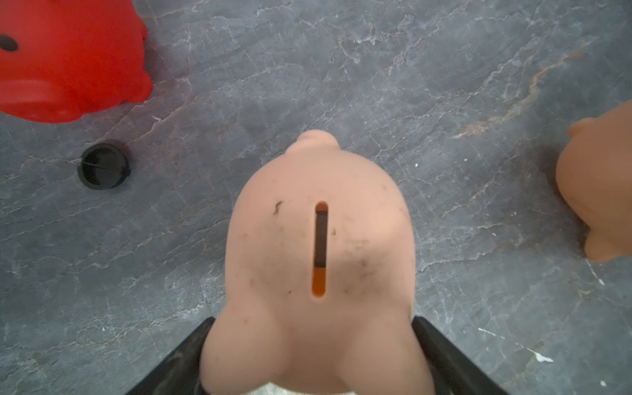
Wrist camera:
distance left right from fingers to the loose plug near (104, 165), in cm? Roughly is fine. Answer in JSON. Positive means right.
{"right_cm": -17}
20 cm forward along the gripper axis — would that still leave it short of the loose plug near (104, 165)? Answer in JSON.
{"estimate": false}
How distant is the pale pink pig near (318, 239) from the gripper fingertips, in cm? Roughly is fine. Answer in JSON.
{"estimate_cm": 4}
